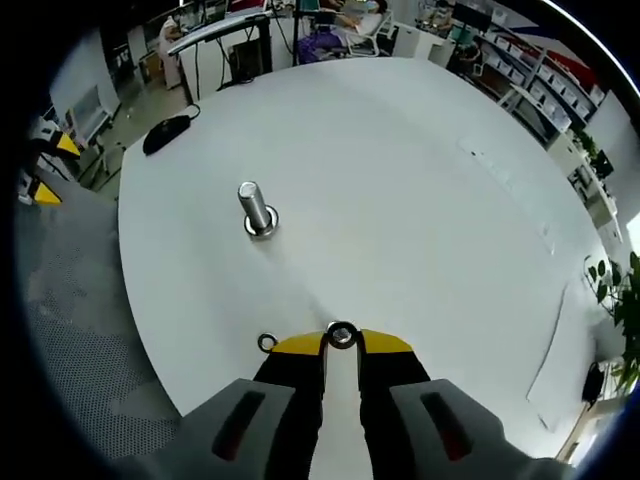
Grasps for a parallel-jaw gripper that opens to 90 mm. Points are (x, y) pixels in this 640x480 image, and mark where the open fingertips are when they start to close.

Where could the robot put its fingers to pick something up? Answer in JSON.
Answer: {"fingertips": [[235, 219], [276, 201]]}

